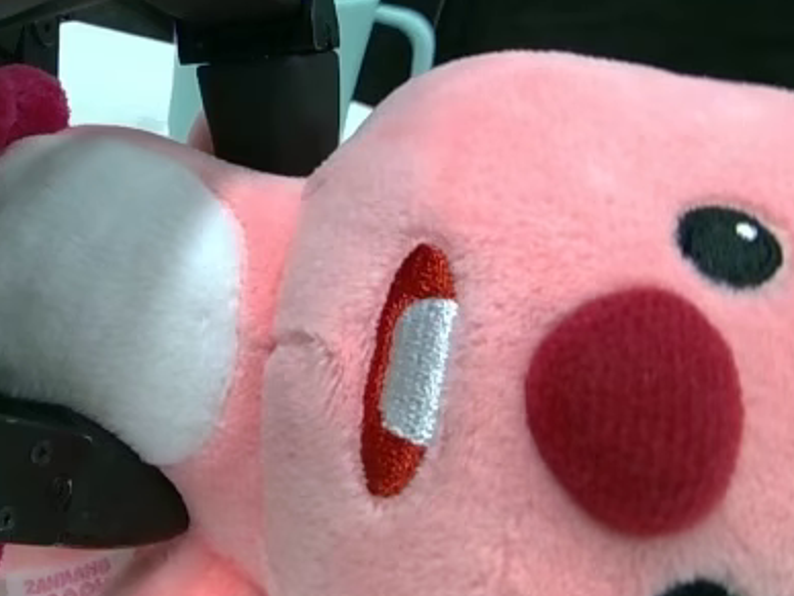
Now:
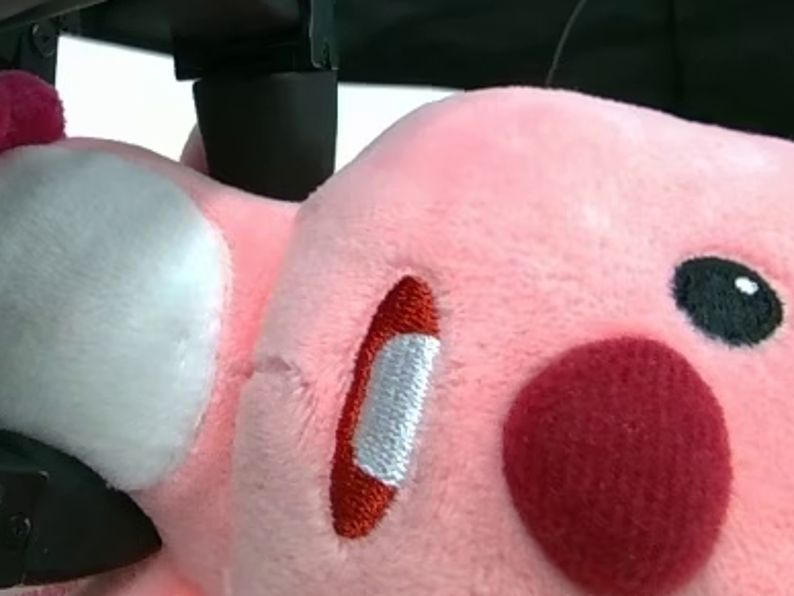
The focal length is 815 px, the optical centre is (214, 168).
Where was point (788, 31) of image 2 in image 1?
out of view
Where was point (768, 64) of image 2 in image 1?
out of view
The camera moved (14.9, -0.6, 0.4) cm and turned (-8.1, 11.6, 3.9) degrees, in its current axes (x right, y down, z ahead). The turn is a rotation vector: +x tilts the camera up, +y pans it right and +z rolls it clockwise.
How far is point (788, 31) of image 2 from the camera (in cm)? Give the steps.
Same point in image 1: out of view, so can't triangulate
Estimated depth ≈ 71.1 cm
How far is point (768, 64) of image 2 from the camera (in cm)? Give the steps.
Same point in image 1: out of view, so can't triangulate
Estimated depth ≈ 73.0 cm
